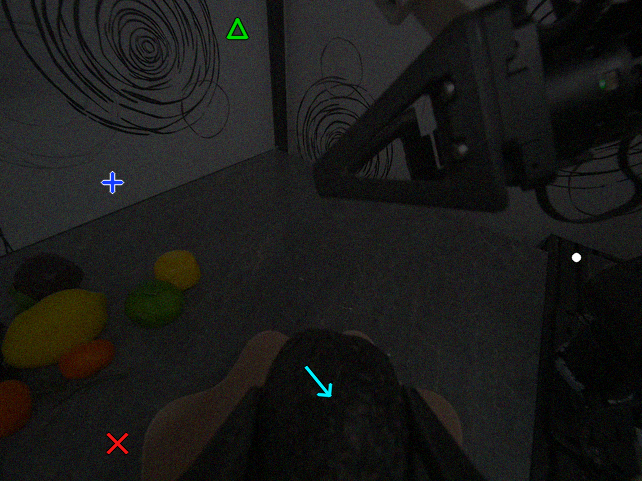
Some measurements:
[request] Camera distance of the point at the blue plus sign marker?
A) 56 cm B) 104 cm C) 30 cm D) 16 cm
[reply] A) 56 cm
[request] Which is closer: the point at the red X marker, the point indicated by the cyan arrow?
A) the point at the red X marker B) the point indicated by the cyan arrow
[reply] B) the point indicated by the cyan arrow
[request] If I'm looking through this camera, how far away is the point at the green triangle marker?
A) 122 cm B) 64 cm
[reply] B) 64 cm
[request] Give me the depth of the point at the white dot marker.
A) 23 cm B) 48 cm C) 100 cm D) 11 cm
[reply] B) 48 cm
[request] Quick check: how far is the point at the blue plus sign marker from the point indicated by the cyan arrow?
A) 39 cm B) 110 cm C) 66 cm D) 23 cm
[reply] C) 66 cm
